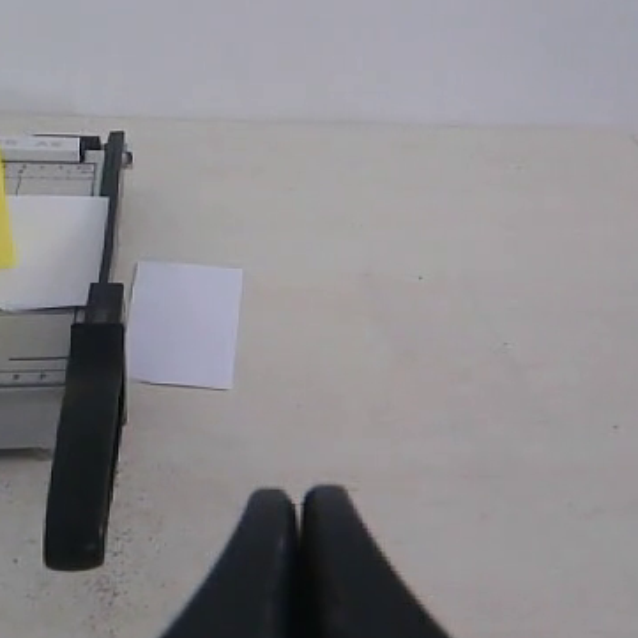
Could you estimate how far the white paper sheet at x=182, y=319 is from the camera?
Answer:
Measured from the camera, the white paper sheet at x=182, y=319 is 45.9 centimetres away.
